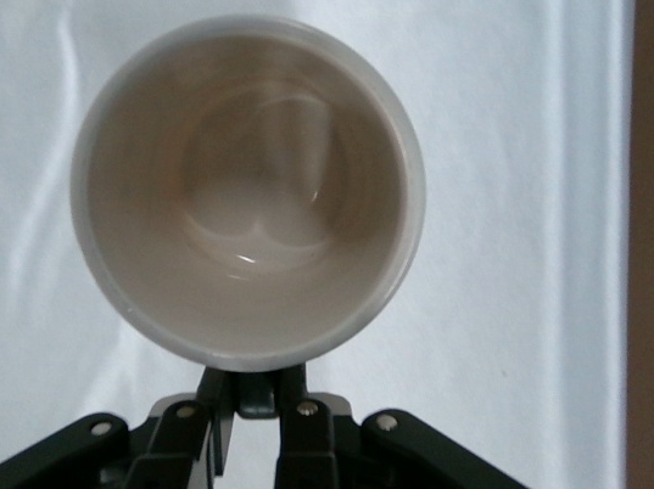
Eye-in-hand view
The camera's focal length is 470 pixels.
The width across the cup located at (246, 190) works out to 96 mm.
